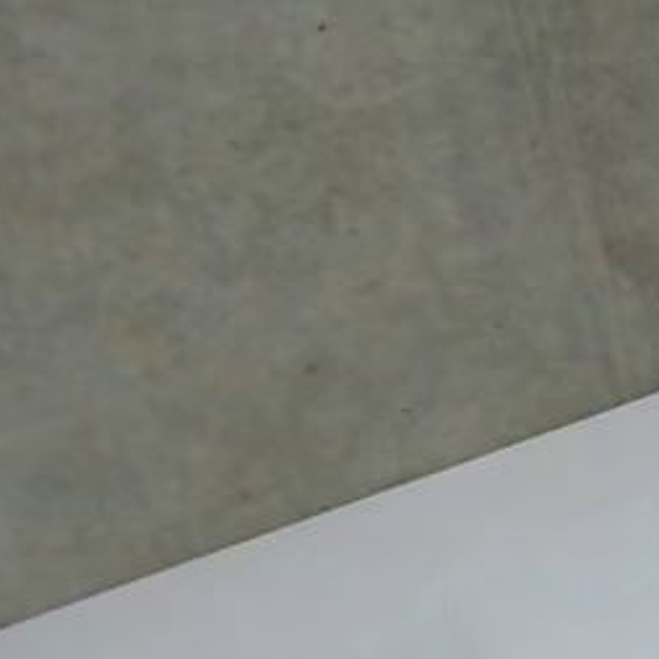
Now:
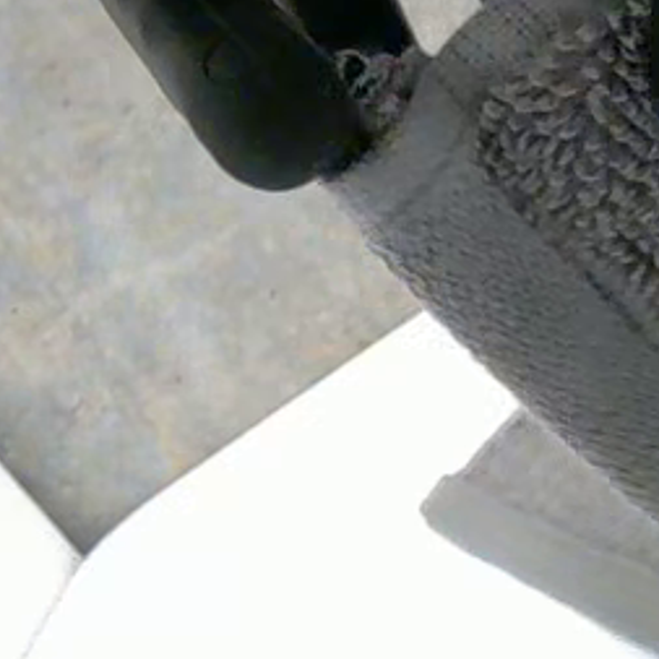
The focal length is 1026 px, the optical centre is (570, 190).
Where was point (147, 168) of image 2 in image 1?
[4, 340]
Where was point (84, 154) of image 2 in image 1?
out of view
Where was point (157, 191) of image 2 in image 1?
[6, 365]
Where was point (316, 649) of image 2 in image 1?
out of view
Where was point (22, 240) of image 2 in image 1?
out of view
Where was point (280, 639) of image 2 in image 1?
out of view
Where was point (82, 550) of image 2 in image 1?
out of view
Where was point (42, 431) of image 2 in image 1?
out of view
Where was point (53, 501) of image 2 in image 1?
out of view
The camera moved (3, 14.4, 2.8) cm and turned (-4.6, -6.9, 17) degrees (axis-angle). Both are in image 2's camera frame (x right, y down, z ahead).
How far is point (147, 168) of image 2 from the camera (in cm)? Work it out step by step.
Match in image 1: (4, 340)
Lens distortion: small
Without the rotation = (4, 340) rotated by (4.6, 6.9, -17) degrees = (212, 383)
Parallax in y = 383 - 168 = 215 px
Pixels from centre = 383 - 190 = 193 px
Depth = (focal length * move down - pixels from centre * move ahead) / parallax = (1026 * 14.4 - 193 * 2.8) / 215 = (14774.4 - 540.4) / 215 = 14234 / 215 = 66.2 cm
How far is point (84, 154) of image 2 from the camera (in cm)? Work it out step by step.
Match in image 1: out of view, so can't triangulate
Depth: about 64.6 cm
